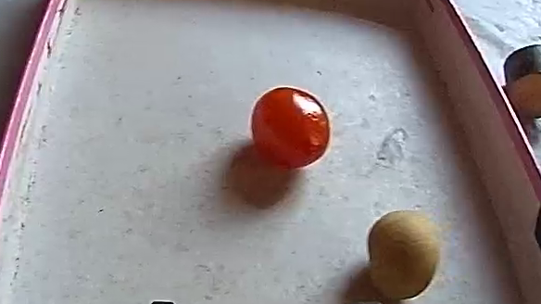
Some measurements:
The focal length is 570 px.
Q: Measuring horizontal pixel position from the image's left edge, is the red tomato at (x=289, y=123) farther from that edge than the small yellow fruit at (x=403, y=240)?
A: no
Q: Suppose a coordinate system puts the red tomato at (x=289, y=123) at a higher x than the small yellow fruit at (x=403, y=240). Toward which image side, right or left, does x increase?
A: left
